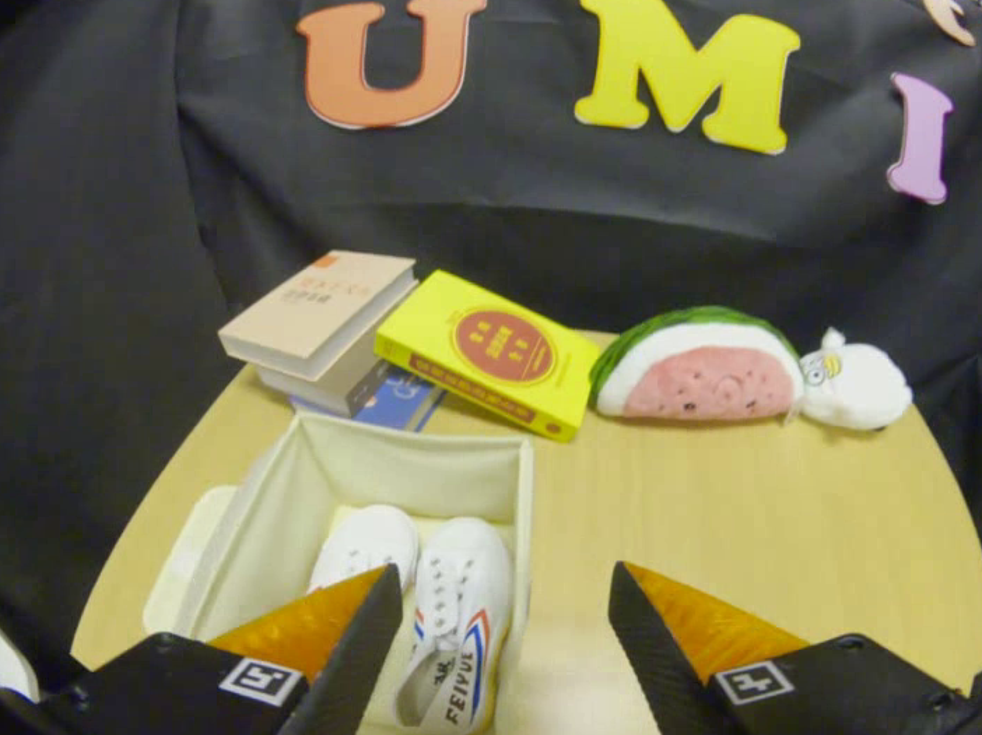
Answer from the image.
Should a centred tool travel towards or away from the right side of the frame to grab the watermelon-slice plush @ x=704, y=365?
Towards
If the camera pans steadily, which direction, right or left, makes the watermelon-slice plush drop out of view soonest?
Left
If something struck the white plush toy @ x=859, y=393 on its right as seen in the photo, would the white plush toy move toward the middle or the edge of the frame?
The middle
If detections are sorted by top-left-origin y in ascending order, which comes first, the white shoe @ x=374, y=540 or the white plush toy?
The white plush toy
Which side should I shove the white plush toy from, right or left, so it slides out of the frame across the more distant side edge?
Right
